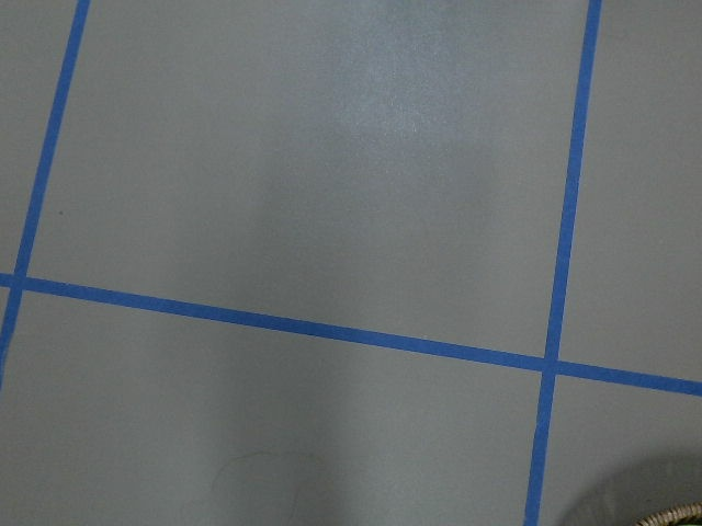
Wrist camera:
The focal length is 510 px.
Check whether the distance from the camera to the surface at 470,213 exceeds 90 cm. no
